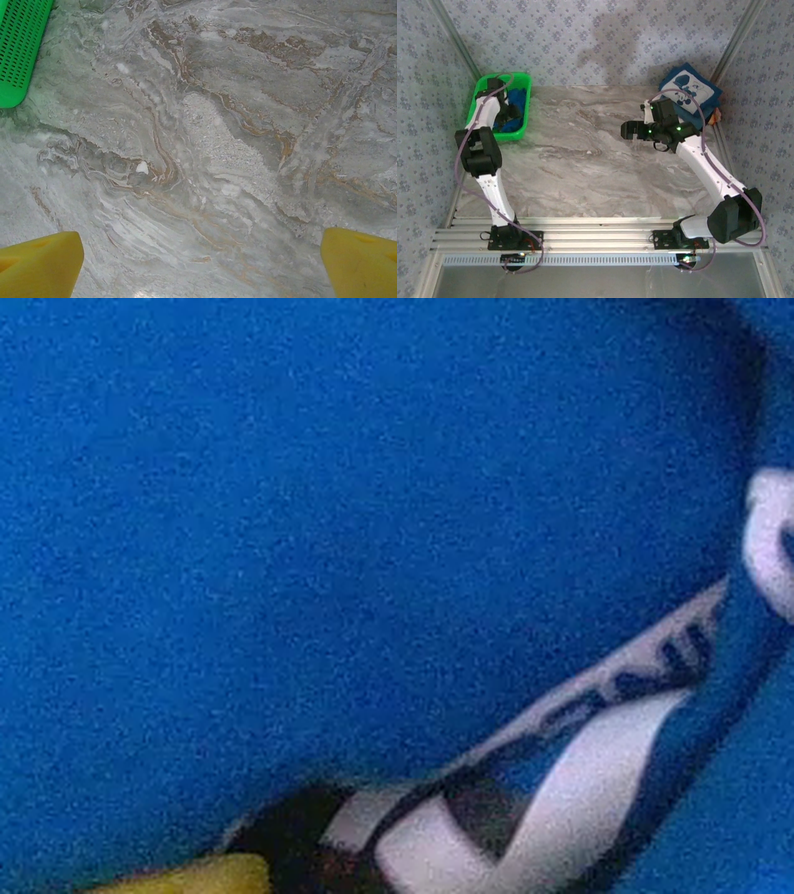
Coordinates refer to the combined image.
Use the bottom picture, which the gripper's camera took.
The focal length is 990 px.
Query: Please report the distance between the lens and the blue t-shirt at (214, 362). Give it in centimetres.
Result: 8.6 cm
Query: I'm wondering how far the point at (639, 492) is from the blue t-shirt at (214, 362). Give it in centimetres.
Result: 3.9 cm
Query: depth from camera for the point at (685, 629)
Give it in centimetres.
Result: 8.9 cm
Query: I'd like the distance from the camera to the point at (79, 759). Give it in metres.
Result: 0.084 m
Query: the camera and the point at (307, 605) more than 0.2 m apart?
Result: No
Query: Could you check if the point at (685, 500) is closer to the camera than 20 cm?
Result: Yes
